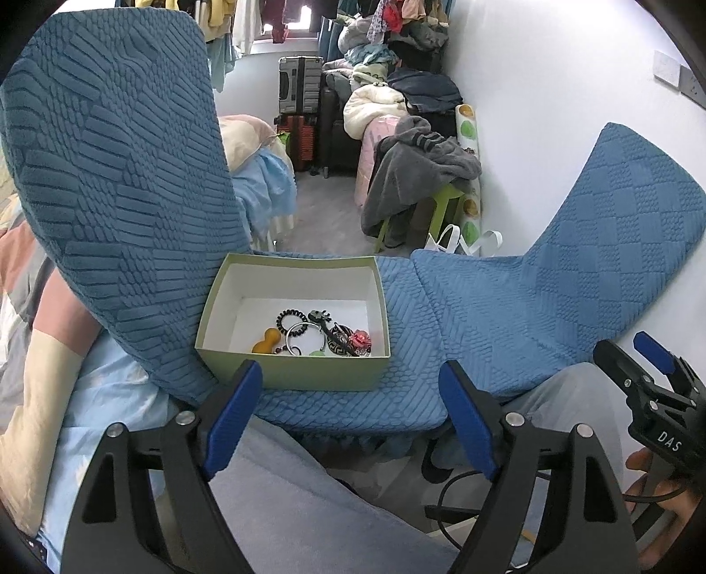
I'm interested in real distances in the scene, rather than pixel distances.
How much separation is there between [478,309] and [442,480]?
507 mm

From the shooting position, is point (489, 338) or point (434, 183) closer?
point (489, 338)

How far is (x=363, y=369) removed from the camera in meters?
0.32

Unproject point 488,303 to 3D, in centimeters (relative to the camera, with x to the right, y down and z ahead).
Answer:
(30.0, 2.8, 53.1)

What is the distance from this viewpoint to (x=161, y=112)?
0.665 ft

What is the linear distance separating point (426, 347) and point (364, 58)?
163.1 centimetres

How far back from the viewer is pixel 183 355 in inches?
10.73

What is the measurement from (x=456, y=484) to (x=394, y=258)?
669mm

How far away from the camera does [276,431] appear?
0.30 meters

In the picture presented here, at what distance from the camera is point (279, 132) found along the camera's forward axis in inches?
54.93

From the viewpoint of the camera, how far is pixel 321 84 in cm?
129.2

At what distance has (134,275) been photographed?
197 millimetres

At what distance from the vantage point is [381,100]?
1088mm

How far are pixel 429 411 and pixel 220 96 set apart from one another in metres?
2.53

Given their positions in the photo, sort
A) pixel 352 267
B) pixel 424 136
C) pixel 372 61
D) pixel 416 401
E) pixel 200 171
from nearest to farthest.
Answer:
pixel 200 171 < pixel 416 401 < pixel 352 267 < pixel 424 136 < pixel 372 61

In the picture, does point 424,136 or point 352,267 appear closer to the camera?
point 352,267

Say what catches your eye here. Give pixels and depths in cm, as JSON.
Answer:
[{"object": "green box", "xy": [291, 375], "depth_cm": 33.1}, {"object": "blue padded cushion", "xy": [419, 353], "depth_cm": 43.2}]

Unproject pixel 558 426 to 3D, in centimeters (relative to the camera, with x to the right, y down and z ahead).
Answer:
(31.7, 20.5, 28.0)
